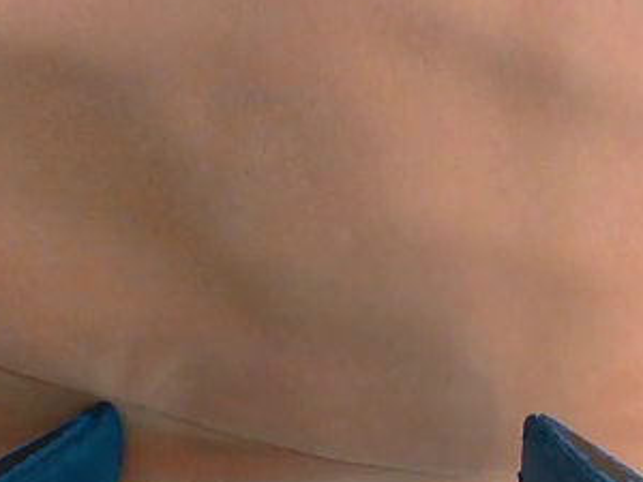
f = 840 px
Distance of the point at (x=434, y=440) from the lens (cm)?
17.3

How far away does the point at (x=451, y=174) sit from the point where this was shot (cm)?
15.9

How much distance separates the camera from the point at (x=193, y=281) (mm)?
148

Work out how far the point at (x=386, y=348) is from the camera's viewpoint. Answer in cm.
16.2

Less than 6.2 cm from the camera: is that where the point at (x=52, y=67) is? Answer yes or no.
no

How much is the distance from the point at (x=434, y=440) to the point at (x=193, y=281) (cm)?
6.3

